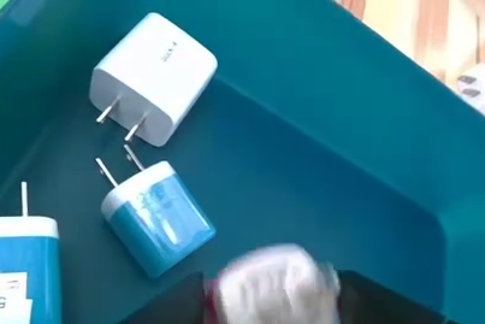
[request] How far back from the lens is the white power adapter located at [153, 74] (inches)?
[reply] 6.2 in
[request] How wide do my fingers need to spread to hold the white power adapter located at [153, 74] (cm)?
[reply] 3.8 cm
